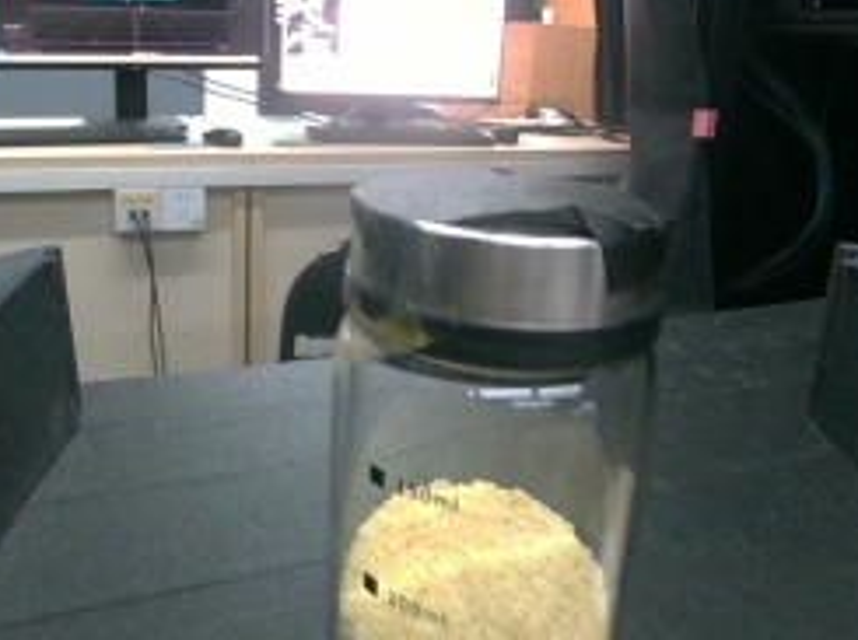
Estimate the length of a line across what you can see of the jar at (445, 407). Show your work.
True span ~ 5.1 cm
Edge pixels: (334, 397), (641, 425)
Apparent span = sqrt((641 - 334)**2 + (425 - 397)**2) = 308 px
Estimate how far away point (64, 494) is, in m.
0.216
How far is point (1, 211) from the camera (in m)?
1.352
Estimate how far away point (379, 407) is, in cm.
12.3
